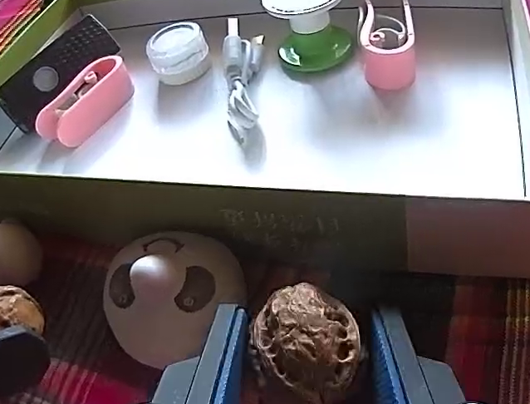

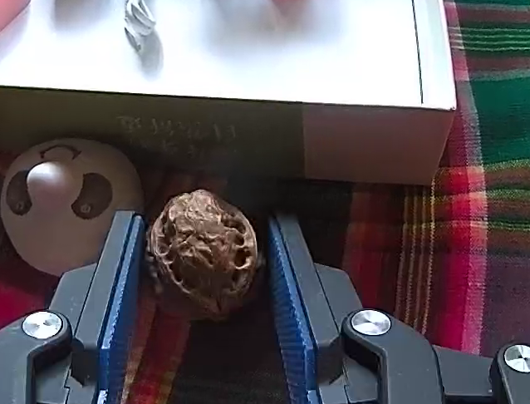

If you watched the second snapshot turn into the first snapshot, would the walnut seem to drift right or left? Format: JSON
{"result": "right"}

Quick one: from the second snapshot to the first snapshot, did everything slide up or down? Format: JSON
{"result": "down"}

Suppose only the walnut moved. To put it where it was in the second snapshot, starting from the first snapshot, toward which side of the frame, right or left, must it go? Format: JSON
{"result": "left"}

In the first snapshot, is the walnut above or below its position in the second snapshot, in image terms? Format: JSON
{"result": "below"}

